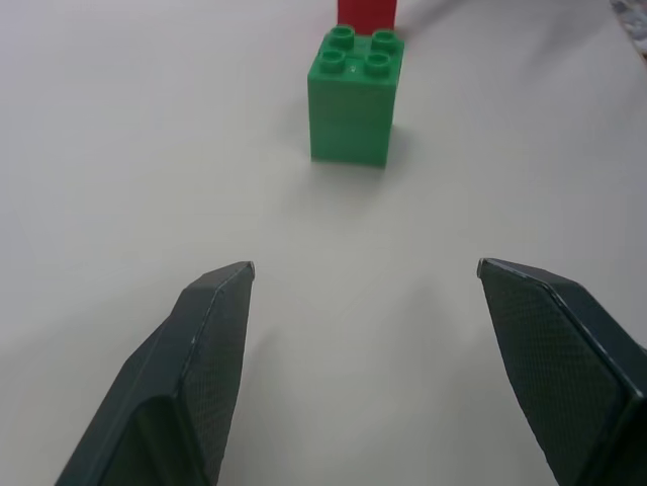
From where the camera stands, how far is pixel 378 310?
116 millimetres

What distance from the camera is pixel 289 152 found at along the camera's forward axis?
0.168m

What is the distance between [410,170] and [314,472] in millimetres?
111

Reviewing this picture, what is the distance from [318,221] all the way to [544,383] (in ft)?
0.292

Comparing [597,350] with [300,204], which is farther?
[300,204]

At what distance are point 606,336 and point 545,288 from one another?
0.013m

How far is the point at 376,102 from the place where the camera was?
140mm

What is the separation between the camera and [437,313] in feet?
0.371

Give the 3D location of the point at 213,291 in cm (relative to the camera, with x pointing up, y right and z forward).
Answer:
(-0.9, -2.0, 7.4)

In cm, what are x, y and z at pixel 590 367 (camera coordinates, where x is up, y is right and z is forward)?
(-1.9, 4.1, 6.1)

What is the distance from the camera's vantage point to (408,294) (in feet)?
0.389

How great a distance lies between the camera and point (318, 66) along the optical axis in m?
0.141

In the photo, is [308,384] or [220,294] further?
[308,384]

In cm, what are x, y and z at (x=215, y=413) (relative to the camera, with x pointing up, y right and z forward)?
(-2.9, -1.8, 6.8)

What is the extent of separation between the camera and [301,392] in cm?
10.2

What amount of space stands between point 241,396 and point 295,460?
21mm

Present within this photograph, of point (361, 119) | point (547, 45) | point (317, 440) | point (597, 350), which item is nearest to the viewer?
point (597, 350)

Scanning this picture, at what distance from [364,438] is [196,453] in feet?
0.149

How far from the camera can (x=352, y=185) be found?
6.03 inches

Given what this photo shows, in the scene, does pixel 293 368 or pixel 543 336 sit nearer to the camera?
pixel 543 336

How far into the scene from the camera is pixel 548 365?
7.0 cm

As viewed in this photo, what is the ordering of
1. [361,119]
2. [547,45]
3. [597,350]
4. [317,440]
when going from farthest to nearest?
[547,45]
[361,119]
[317,440]
[597,350]
